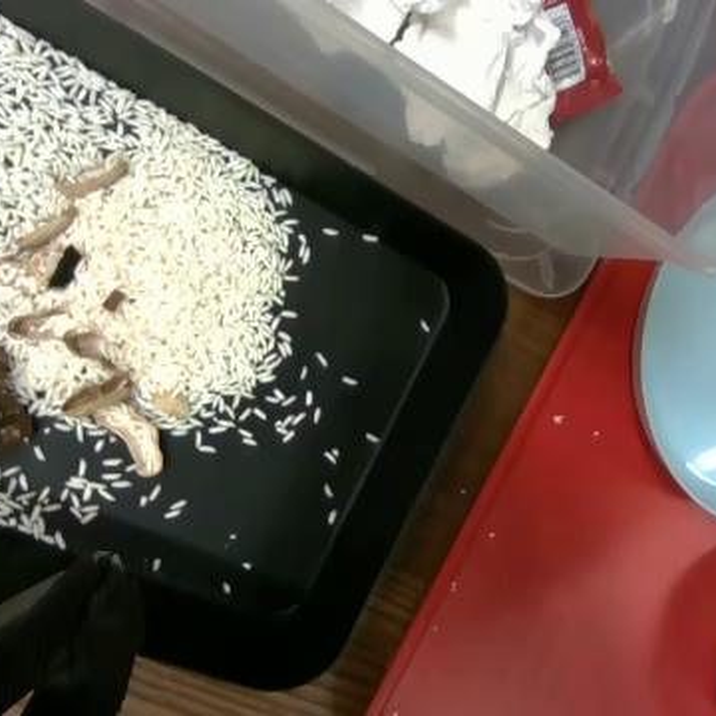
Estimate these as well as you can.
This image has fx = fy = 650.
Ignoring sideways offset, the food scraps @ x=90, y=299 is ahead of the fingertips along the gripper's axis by 0.150 meters.
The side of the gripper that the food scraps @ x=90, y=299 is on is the left.
